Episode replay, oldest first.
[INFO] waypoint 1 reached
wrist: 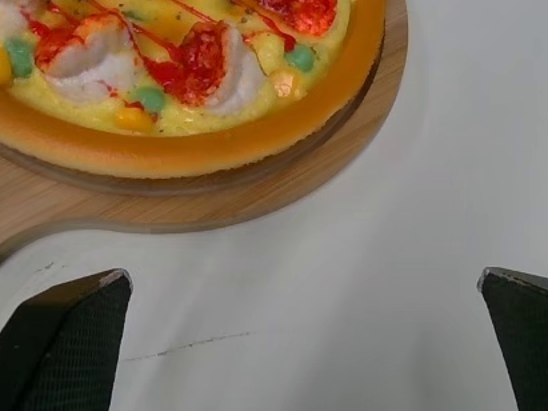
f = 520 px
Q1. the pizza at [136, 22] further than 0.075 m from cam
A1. yes

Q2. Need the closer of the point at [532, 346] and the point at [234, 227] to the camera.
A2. point at [532, 346]

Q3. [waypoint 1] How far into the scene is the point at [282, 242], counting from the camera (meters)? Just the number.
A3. 0.180

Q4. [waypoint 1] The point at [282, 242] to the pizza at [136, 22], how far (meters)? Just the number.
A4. 0.085

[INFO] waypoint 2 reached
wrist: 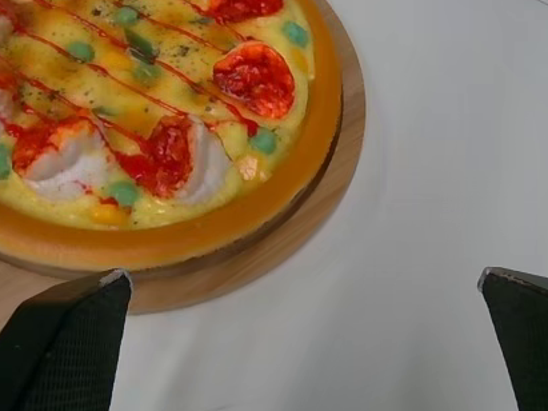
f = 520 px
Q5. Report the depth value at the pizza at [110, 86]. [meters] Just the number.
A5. 0.185

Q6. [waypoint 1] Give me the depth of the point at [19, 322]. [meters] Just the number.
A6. 0.070

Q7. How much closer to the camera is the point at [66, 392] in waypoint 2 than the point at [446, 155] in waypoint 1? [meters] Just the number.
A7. 0.138

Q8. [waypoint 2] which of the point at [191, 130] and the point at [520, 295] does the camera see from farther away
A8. point at [191, 130]

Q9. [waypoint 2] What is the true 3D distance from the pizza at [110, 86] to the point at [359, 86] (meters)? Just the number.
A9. 0.105

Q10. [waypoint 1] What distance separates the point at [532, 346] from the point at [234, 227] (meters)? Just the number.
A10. 0.109

